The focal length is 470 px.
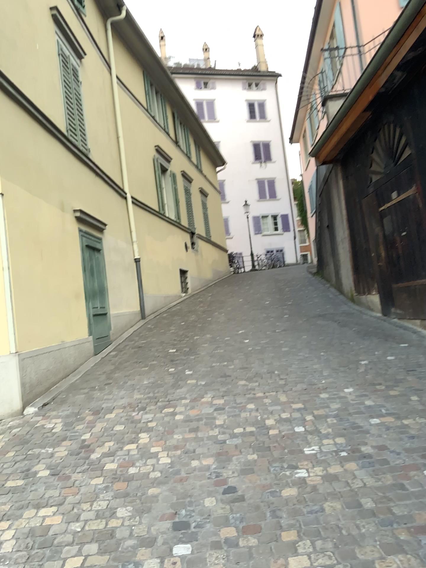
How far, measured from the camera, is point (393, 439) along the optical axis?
10.9 feet

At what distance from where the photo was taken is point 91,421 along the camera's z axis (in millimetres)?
4234

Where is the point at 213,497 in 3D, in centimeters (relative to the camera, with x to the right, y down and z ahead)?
(-1, 127, 280)

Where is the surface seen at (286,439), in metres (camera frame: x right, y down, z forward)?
(0.54, 1.16, 3.51)

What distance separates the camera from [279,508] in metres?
2.62

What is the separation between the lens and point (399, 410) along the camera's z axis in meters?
3.81

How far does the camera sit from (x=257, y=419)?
3.97 m

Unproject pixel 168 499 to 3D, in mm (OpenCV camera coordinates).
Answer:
(-270, 1294, 2828)

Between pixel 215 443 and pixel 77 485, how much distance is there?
1018mm

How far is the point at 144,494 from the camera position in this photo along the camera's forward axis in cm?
290

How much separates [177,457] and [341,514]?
1282 millimetres

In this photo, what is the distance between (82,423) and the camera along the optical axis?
420 centimetres

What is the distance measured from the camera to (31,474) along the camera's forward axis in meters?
3.31

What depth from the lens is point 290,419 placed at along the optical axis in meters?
3.89
